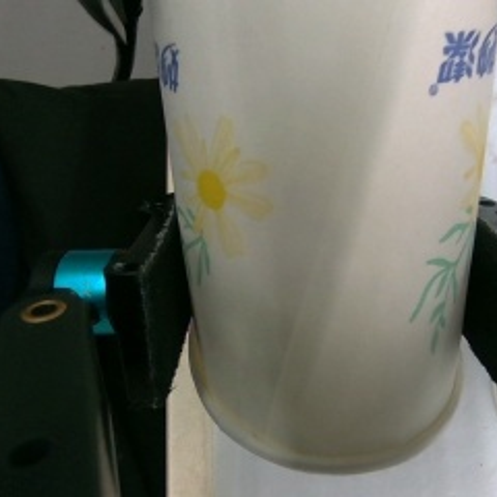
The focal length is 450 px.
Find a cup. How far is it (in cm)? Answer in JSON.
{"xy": [328, 92], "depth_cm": 6.4}
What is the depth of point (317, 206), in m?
0.07
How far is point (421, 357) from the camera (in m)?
0.08
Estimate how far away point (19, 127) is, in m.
0.31
